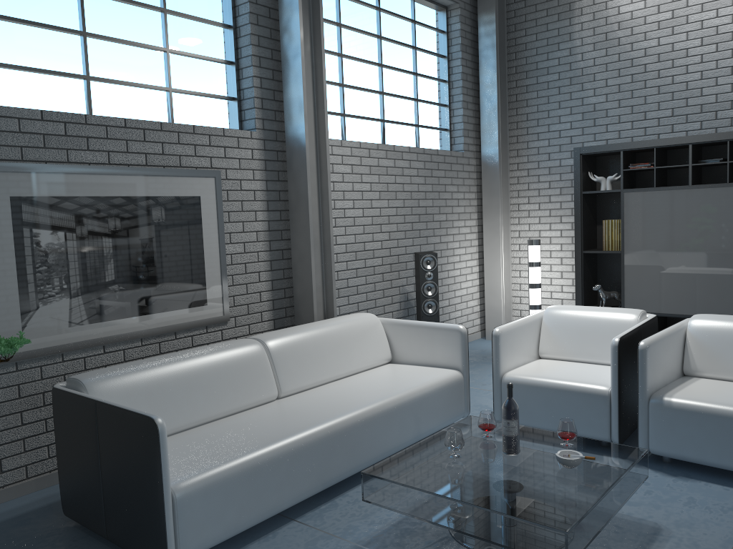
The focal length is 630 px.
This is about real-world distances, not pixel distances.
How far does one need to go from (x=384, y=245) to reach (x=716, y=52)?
10.9ft

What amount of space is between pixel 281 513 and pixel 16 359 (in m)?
1.58

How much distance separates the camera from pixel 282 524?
2.87 m

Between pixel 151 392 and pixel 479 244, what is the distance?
4.56m

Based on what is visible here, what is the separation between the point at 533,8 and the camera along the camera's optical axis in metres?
6.48

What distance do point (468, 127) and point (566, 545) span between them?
516cm

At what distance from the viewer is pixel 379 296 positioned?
219 inches

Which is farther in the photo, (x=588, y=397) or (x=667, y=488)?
(x=588, y=397)

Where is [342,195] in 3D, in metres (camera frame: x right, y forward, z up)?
(-0.19, 5.16, 0.64)

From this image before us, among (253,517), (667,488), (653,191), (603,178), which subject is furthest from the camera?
(603,178)

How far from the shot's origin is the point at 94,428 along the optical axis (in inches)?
105

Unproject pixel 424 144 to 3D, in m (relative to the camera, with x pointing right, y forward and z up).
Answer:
(0.59, 6.38, 1.31)

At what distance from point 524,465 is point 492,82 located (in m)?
4.77

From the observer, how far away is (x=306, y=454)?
9.65 feet

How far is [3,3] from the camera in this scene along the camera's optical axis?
3.36 meters

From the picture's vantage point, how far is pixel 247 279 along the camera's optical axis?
4.42 m

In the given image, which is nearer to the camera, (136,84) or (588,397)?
(588,397)

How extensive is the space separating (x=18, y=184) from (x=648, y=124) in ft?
17.1

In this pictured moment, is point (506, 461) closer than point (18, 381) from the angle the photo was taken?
Yes

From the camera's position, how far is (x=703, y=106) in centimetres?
559

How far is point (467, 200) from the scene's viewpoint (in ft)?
21.9

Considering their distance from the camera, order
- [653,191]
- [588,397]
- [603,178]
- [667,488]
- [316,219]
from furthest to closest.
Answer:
[603,178] > [653,191] > [316,219] > [588,397] > [667,488]

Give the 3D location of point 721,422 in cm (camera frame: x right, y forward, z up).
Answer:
(173, 309, -72)
